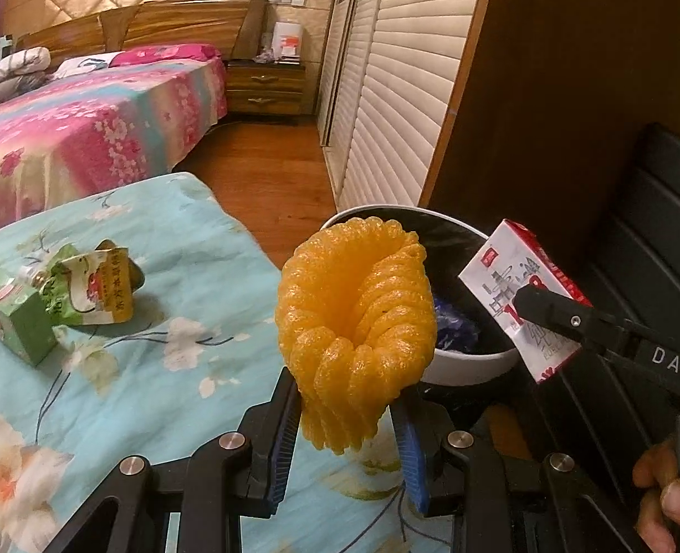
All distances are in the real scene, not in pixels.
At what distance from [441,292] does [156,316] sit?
29.2 cm

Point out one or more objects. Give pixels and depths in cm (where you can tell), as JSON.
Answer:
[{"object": "crumpled green-and-white pouch", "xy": [94, 284], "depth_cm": 20.2}, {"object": "green carton", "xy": [16, 323]}]

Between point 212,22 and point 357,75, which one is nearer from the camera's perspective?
point 357,75

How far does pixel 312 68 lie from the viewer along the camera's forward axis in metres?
2.153

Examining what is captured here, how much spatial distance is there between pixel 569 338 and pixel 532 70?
405 millimetres

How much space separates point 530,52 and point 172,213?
1.583ft

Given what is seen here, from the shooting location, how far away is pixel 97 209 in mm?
323

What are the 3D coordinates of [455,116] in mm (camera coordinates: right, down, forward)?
(149, -210, 402)

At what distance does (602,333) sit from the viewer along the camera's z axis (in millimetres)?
106

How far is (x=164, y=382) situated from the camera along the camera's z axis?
7.52 inches

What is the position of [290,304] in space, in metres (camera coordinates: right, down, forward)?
(-0.014, 0.008, 0.099)

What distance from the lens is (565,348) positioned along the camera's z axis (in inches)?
5.88

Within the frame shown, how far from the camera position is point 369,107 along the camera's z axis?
991 mm

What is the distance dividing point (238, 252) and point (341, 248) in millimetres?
206

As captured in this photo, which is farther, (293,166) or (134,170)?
(293,166)

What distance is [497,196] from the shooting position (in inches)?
19.04

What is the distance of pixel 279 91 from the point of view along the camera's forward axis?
1.996 meters

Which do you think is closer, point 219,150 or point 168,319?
point 168,319
